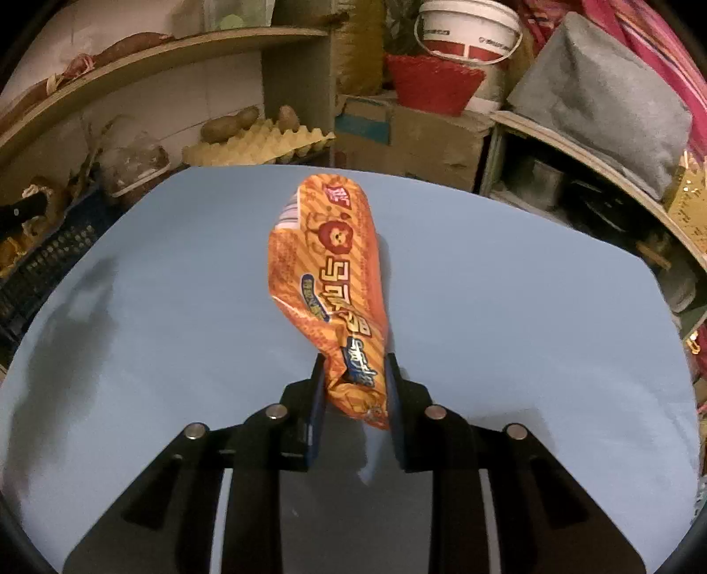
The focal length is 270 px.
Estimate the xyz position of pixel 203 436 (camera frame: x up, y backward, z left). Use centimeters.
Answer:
(-4.2, -6.0, 4.3)

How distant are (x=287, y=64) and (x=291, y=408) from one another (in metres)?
0.76

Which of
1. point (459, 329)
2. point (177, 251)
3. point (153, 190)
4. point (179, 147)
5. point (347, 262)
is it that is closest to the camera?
point (347, 262)

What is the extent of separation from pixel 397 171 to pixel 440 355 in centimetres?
50.2

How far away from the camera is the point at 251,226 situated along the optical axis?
0.22m

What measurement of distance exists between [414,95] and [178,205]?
0.51m

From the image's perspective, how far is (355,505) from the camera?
3.60 inches

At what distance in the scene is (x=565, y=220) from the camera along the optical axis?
53.0 cm

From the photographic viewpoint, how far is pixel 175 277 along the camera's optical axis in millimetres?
179

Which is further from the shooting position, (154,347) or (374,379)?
(154,347)

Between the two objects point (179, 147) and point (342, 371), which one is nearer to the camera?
point (342, 371)

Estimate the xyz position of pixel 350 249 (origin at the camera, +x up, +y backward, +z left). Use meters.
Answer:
(0.020, -0.136, 0.002)

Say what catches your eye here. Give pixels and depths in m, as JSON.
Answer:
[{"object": "orange snack wrapper", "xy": [329, 283], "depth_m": 0.126}, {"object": "bench", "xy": [530, 309], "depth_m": 0.163}]

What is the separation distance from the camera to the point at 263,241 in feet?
0.67

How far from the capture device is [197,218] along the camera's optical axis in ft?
0.76

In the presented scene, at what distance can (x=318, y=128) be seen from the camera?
1.884 feet

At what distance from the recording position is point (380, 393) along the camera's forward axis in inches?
4.28

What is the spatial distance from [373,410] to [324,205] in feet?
0.34
